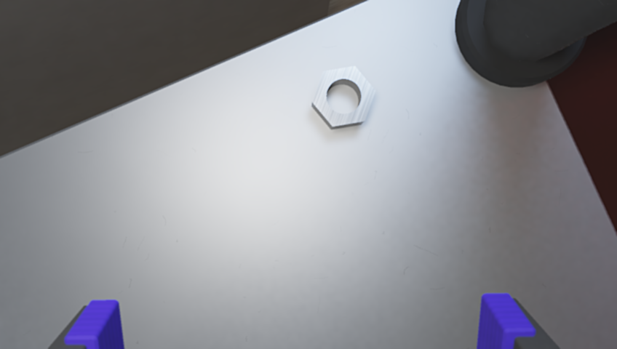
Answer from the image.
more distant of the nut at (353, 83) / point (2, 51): Point (2, 51)
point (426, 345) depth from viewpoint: 40 cm
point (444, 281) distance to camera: 40 cm
